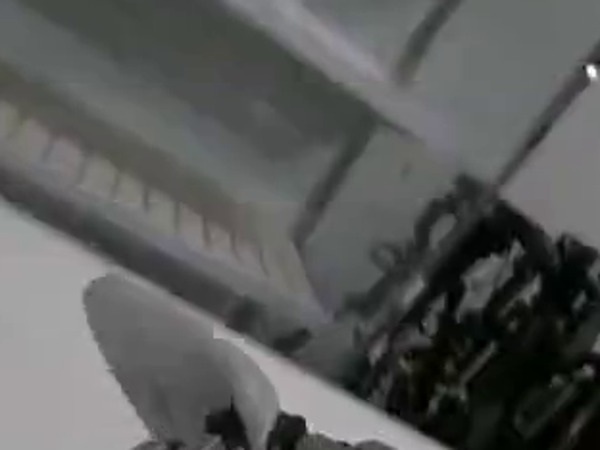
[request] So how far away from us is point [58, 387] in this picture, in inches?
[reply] It's roughly 16.3 in from the lens.
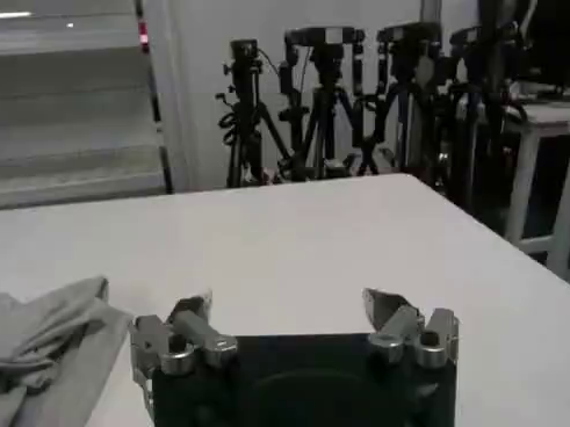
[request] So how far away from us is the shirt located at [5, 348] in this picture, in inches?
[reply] It's roughly 12.3 in from the lens.
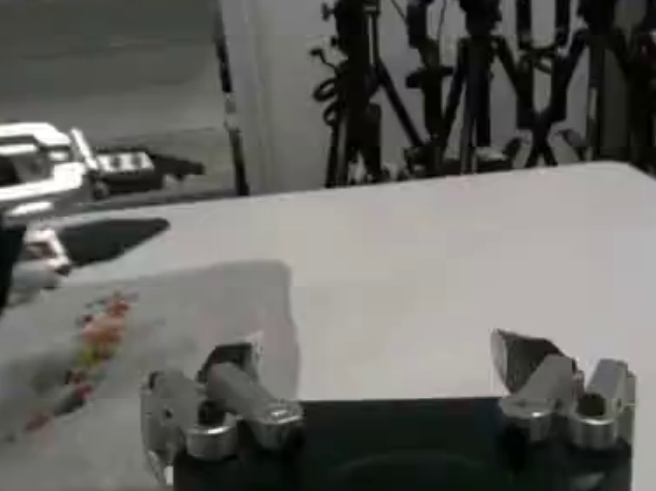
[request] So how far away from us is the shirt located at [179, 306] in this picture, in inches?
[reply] It's roughly 17.8 in from the lens.
